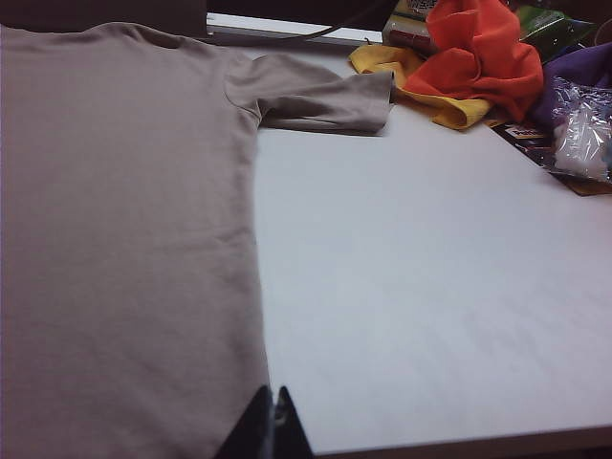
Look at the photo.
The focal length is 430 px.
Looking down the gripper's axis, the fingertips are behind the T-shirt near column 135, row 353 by 10 centimetres.
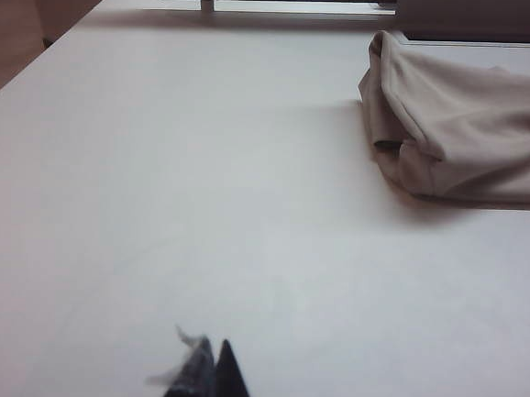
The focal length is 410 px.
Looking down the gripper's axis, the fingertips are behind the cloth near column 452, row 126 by 26 centimetres.
